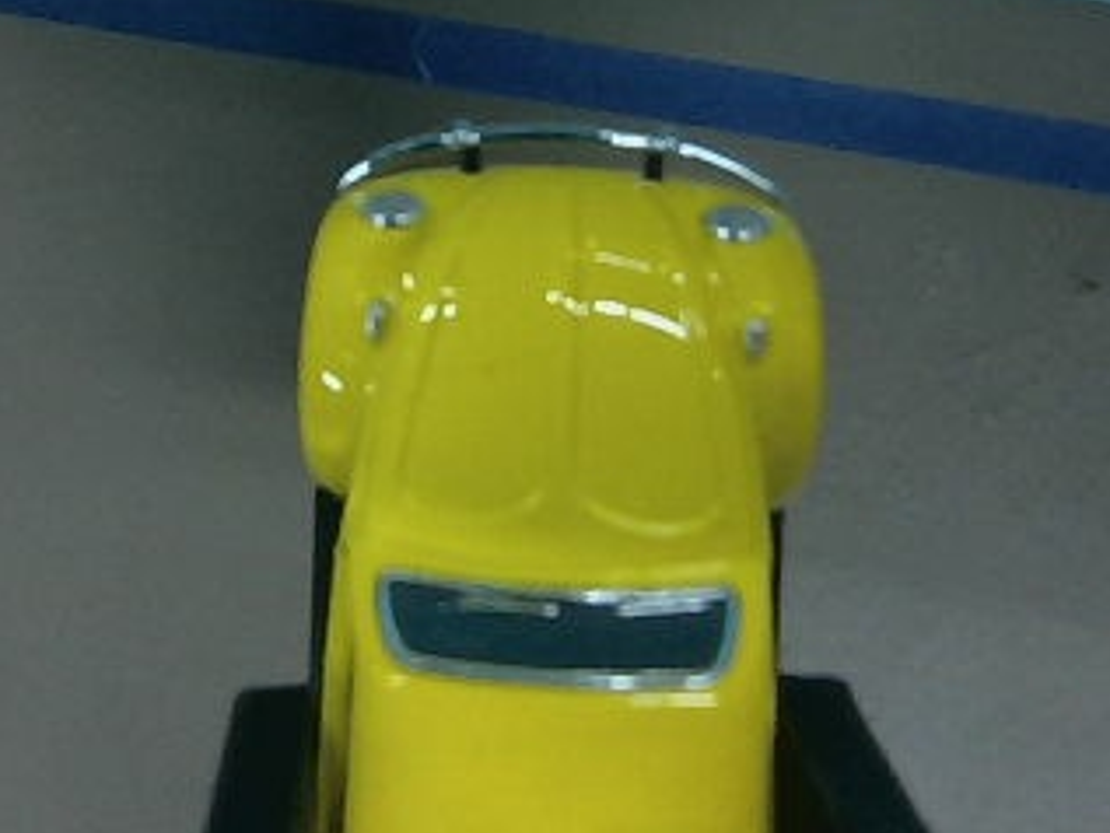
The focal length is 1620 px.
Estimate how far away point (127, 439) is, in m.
0.260
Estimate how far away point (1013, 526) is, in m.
0.249
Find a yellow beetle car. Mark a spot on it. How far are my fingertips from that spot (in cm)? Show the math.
Where the fingertips would meet: at (540, 786), depth ≈ 16.0 cm
Yellow beetle car: at (562, 327), depth ≈ 14.8 cm
Ahead = object depth − fingertip depth = 14.8 − 16.0 = -1.2 cm
Right of the fingertips ≈ 0.1 cm
Down from the fingertips ≈ -4.6 cm
Total distance = √(ahead² + right² + down²) = √((-1.2)² + 0.1² + (-4.6)²) = 4.8 cm
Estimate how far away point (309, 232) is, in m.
0.255
